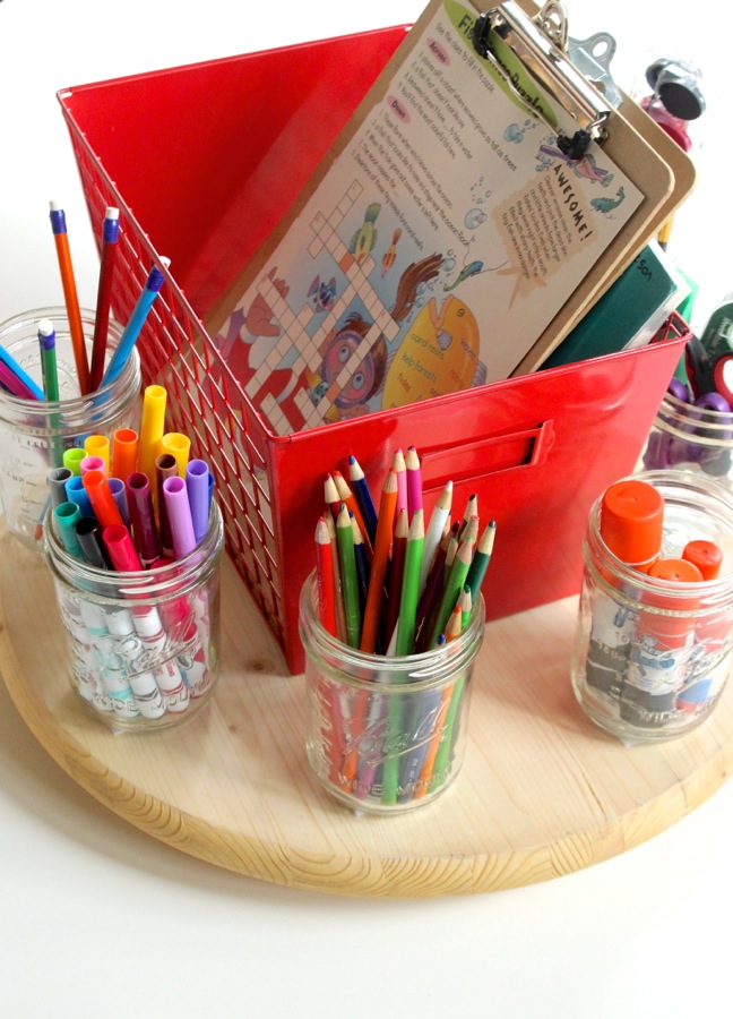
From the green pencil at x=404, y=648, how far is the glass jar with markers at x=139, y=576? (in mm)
137 mm
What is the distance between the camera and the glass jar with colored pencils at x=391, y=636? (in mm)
967 mm
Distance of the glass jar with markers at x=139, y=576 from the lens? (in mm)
960 mm
